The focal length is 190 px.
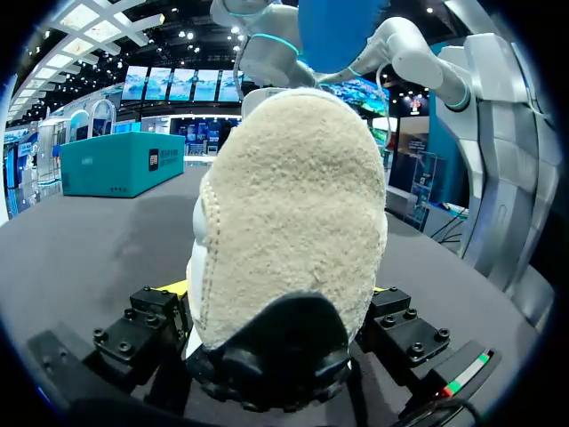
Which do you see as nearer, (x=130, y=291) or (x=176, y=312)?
(x=176, y=312)

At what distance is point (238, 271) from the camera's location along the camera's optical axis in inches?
1.94

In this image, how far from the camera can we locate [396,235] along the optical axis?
0.290m

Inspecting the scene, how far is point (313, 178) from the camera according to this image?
2.09 inches

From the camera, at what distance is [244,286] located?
0.159 ft

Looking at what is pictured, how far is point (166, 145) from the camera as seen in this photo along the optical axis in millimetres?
441

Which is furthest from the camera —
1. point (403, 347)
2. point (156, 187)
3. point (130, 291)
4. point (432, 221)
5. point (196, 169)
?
point (432, 221)

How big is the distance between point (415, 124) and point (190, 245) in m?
3.855

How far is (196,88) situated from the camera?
4.114 metres

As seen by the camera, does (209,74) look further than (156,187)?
Yes

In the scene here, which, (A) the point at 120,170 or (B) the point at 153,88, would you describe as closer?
(A) the point at 120,170

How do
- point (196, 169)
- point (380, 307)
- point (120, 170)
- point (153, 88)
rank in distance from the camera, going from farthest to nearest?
point (153, 88)
point (196, 169)
point (120, 170)
point (380, 307)

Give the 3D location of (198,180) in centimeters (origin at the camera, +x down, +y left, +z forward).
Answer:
(-10.1, 24.7, 54.0)

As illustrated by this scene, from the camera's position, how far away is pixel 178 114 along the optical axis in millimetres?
4261

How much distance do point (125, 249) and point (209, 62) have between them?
6035 millimetres

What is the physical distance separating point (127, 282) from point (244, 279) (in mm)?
142

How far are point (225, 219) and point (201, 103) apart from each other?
18.649 feet

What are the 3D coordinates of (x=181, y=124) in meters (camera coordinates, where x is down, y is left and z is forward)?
(-2.478, 2.732, 4.383)

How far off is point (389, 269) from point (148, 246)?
277mm

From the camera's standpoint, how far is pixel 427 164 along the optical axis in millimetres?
1709

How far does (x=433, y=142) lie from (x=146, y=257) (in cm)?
253.4

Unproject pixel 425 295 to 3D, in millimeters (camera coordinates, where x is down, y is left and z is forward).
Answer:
(86, -152, 136)

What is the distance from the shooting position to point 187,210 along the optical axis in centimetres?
29.0
